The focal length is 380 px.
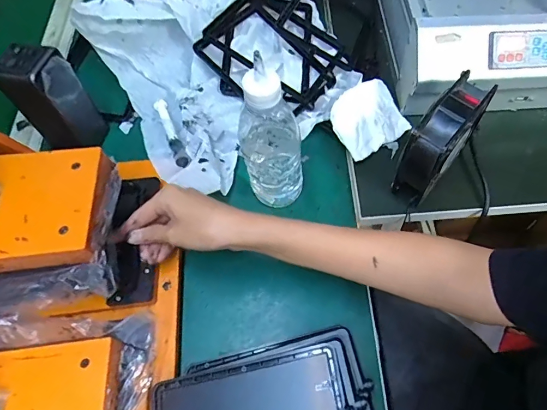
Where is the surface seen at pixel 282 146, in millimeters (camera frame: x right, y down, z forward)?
(12, -64, 426)

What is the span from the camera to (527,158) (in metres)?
0.46

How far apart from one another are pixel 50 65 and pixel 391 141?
0.39 meters

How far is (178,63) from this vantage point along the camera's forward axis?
1.881 ft

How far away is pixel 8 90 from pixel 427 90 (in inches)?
18.10

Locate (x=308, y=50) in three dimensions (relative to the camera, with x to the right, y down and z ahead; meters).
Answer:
(0.052, -0.213, 0.532)

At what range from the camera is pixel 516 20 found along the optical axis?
0.42 m

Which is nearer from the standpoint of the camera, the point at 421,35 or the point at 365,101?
the point at 421,35

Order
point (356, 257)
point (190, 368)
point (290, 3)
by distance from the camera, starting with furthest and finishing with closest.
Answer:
point (290, 3) → point (190, 368) → point (356, 257)

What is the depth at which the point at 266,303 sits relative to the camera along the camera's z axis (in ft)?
1.42

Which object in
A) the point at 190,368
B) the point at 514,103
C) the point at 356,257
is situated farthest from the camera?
the point at 514,103

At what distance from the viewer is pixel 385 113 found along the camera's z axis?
497mm

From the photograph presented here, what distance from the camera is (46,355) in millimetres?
364

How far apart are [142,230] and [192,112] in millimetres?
178

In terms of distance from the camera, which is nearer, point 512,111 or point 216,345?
point 216,345

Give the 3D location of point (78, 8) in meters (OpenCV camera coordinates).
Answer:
(-0.222, -0.230, 0.495)

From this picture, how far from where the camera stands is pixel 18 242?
348 millimetres

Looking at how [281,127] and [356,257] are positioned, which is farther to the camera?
[281,127]

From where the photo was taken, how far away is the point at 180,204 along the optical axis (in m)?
0.38

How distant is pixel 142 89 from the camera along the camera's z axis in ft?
1.88

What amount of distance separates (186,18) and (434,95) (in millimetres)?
339

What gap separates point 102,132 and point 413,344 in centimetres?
51.6

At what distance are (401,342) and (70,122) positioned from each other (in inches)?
20.29
